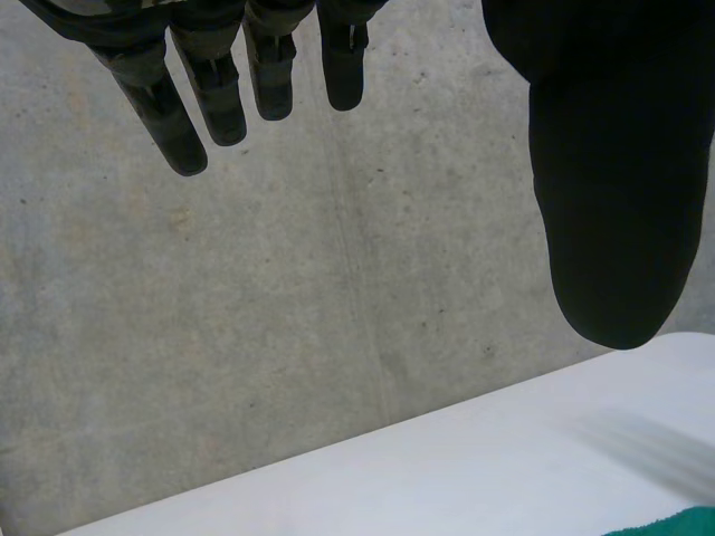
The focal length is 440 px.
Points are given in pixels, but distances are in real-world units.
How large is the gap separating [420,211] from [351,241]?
5.28 inches

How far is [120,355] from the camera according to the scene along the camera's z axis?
0.643m

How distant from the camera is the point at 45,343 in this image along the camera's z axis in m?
0.618

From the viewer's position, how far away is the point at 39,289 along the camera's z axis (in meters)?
0.614

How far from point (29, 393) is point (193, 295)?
0.260 m

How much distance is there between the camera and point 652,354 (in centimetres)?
80.8

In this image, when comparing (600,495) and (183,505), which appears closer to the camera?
(600,495)

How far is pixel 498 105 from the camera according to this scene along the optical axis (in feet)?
2.595

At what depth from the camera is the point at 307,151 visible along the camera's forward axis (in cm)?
70.3

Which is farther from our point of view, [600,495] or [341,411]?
[341,411]

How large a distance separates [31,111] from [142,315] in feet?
1.055

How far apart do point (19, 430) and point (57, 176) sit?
14.26 inches

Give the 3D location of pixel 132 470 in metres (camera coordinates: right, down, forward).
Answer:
(-0.339, 0.299, 0.651)

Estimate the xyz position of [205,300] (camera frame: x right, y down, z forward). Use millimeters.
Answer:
(-235, 45, 670)

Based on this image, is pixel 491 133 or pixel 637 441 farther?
pixel 491 133

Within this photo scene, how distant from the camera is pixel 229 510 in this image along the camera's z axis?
60.6cm

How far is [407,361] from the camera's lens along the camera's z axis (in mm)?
758

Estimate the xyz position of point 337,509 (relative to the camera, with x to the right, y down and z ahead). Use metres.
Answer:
(-0.027, 0.313, 0.572)

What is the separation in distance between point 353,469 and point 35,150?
643mm

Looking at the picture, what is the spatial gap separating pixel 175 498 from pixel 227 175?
495mm

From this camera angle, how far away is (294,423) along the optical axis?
2.333ft
